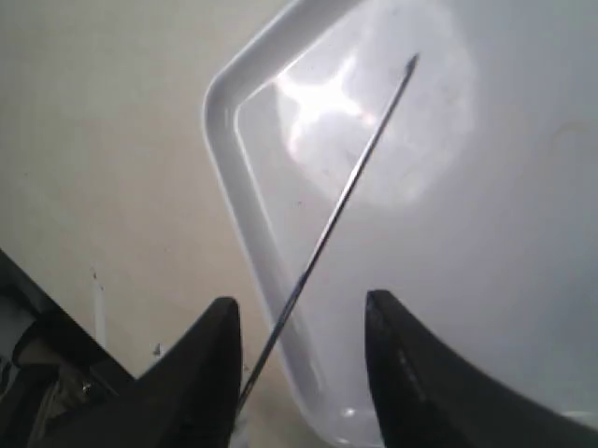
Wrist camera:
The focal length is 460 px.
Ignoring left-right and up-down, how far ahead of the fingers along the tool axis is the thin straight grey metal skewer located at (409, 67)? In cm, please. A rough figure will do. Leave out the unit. 8
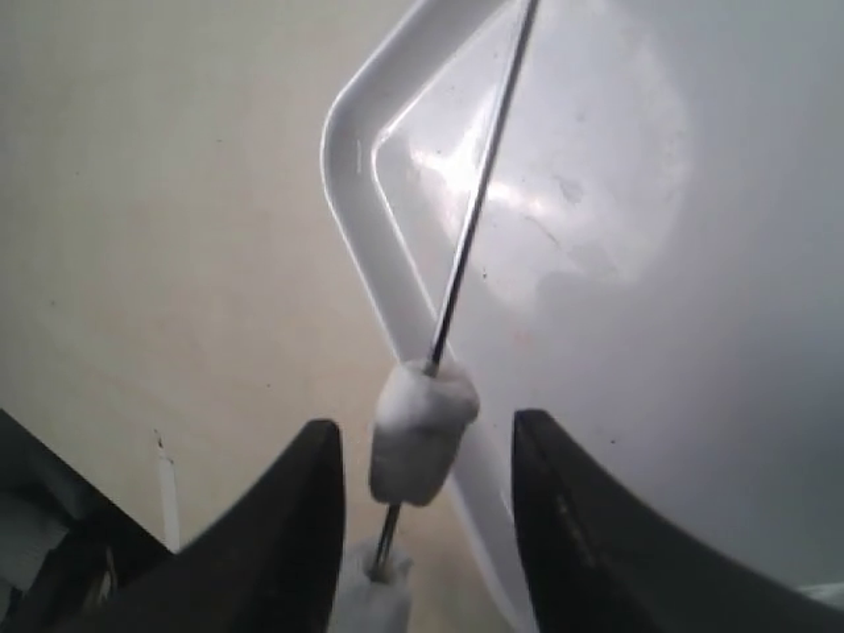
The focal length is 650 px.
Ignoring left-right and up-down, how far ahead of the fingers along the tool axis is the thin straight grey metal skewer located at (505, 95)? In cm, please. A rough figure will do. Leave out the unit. 9
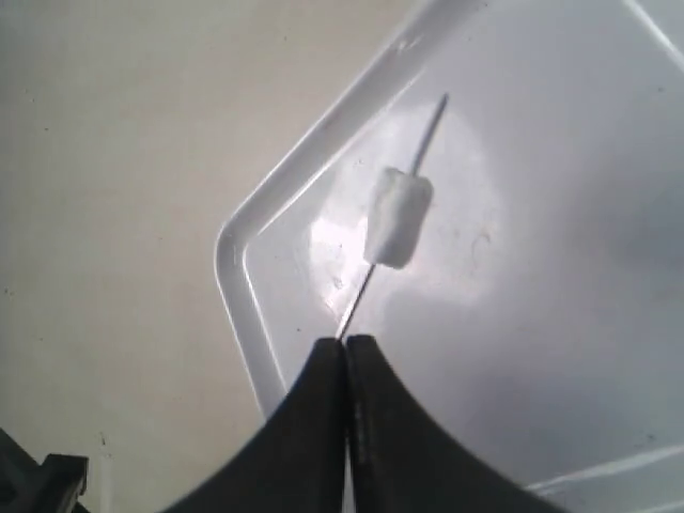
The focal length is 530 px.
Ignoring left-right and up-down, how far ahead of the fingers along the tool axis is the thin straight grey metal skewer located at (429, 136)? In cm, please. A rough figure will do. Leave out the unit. 12
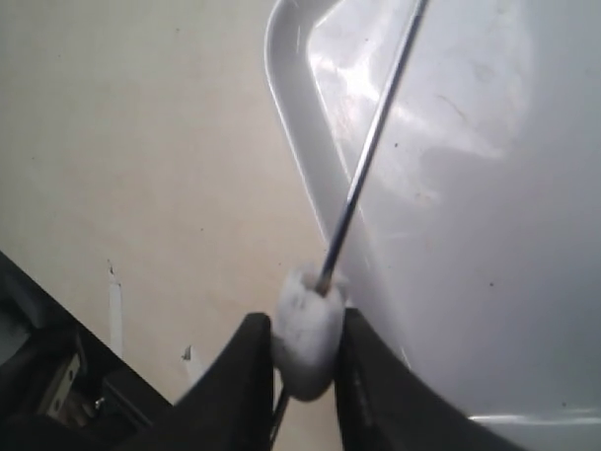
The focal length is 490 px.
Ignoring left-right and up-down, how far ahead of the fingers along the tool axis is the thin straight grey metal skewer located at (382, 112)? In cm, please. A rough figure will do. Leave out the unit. 9
